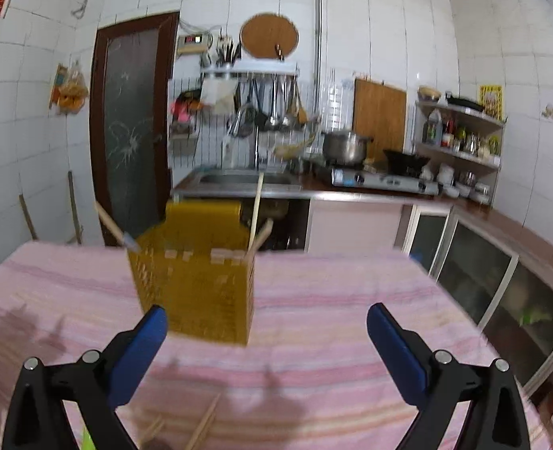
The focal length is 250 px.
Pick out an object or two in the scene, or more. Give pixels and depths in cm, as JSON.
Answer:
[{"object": "holder", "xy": [195, 287], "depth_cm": 26.8}]

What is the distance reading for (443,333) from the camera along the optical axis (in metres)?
0.300

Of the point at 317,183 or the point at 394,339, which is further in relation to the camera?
the point at 317,183

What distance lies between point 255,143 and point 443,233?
1.289 meters

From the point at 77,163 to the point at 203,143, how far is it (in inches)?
41.03

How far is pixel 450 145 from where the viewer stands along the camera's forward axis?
139.7 centimetres

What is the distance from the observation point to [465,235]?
43.81 inches

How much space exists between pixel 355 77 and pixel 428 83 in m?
0.688

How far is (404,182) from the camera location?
119.1 centimetres

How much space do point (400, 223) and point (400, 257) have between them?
847mm

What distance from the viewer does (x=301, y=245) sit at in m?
1.228

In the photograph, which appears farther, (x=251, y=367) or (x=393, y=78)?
(x=393, y=78)

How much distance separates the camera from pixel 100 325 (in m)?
0.282

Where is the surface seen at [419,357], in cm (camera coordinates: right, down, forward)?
(4.8, 4.3, 6.3)

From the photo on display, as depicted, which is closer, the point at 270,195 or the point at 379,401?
the point at 379,401

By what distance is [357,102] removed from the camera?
4.786ft

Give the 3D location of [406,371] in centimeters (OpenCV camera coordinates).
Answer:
(4.5, 4.9, 6.4)

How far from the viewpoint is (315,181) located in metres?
1.276
